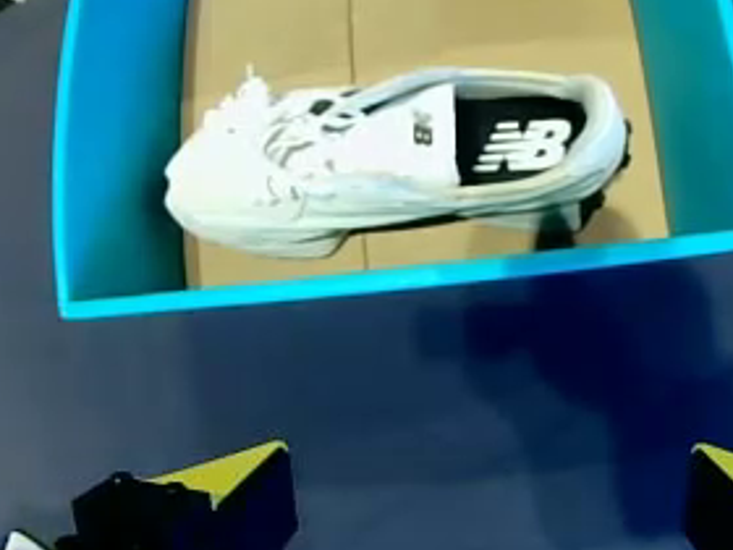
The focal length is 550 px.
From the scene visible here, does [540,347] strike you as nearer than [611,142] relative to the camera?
No

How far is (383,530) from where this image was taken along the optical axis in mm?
385

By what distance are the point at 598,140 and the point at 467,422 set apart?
21.8 cm

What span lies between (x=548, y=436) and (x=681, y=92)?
0.804 feet

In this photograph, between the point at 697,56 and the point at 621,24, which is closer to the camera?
the point at 697,56

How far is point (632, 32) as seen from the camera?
33.5 cm

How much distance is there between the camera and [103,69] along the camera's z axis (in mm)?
315

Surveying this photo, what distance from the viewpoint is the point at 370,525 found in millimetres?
388

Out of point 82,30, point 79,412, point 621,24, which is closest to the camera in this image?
point 82,30

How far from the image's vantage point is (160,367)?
425 millimetres

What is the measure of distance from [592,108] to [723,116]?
7.0cm

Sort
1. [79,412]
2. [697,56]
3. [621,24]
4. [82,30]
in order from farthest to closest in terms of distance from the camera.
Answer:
1. [79,412]
2. [621,24]
3. [82,30]
4. [697,56]

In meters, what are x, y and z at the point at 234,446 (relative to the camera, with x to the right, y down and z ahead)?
(-0.108, 0.132, 0.411)

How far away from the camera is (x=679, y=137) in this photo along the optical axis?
0.289 m

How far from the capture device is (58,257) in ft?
0.929

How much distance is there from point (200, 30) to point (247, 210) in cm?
19.4

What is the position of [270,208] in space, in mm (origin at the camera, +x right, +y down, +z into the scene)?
(-56, -38, 316)

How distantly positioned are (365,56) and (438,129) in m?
0.152

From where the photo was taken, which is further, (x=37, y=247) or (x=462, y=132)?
(x=37, y=247)

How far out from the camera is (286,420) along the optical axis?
1.313ft

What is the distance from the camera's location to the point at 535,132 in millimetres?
307

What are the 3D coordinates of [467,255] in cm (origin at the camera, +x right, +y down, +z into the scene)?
(6.8, -1.3, 37.0)

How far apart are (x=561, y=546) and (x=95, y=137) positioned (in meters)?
0.424
